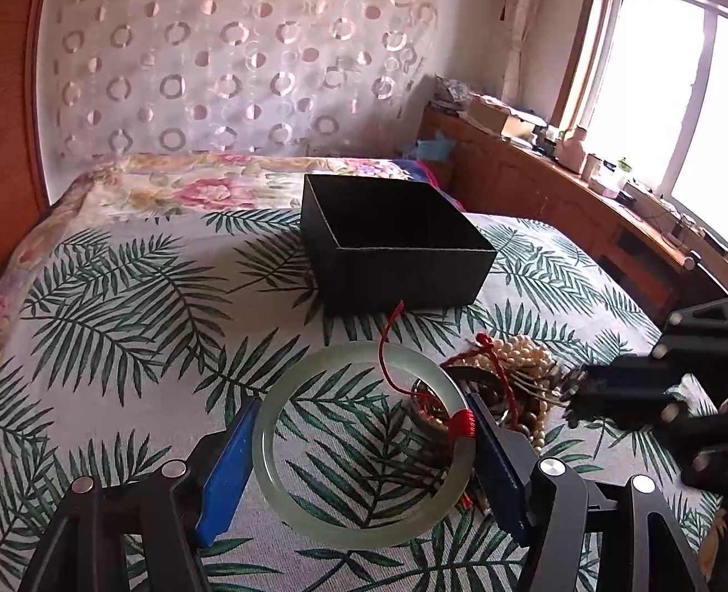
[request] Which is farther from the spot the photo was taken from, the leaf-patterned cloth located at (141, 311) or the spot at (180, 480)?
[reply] leaf-patterned cloth located at (141, 311)
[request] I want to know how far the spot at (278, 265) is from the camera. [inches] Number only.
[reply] 10.9
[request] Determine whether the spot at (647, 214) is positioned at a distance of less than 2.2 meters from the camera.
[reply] Yes.
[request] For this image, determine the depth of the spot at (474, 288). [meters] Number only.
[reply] 0.264
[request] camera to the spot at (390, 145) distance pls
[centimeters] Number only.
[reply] 213.5
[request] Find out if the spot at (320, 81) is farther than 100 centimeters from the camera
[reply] Yes.
